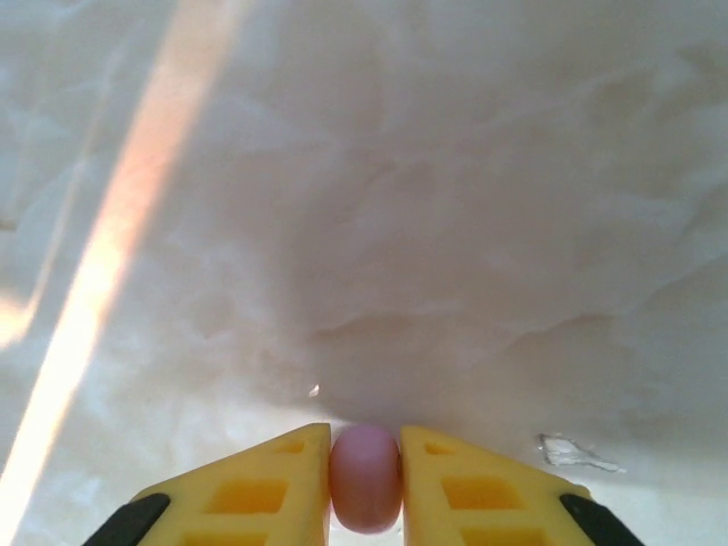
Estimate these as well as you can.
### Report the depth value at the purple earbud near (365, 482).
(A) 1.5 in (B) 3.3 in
B

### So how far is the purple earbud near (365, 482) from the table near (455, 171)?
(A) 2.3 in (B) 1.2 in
A

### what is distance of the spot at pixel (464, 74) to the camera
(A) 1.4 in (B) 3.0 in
B

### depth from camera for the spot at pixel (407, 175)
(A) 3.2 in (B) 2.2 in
A

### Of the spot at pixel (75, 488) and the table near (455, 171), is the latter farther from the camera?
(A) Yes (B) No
B

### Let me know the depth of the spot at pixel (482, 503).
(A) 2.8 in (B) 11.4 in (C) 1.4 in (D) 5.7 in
A

